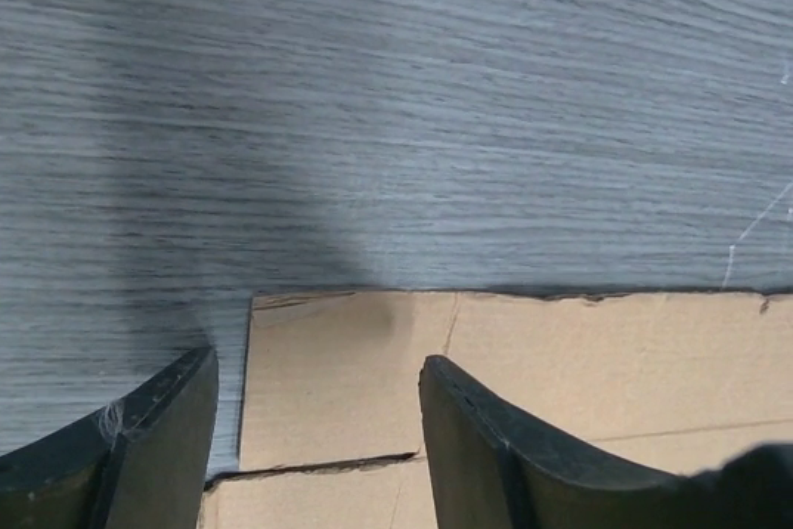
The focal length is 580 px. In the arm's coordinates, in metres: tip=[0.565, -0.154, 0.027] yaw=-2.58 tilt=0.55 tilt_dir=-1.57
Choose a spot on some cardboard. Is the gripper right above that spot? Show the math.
Cardboard: at (677, 381)
Spot straight below the gripper: (302, 339)
Offset right in the picture ≈ 0.143 m
Offset up in the picture ≈ -0.041 m
Picture right, in the arm's axes = (cos(yaw), sin(yaw)) = (cos(-2.58), sin(-2.58)) = (-0.846, -0.533)
Picture up, in the arm's axes = (-sin(yaw), cos(yaw)) = (0.533, -0.846)
Move = offset right * picture right + offset up * picture up = 0.143 * (-0.846, -0.533) + (-0.041) * (0.533, -0.846) = (-0.143, -0.042) m
Goal = tip + move = (0.565, -0.154) + (-0.143, -0.042) = (0.422, -0.196) m
Distance to move = sqrt((-0.143)^2 + (-0.042)^2) = 0.149 m
Lined up (within 0.02 m)? 0.149 >= 0.02, so no
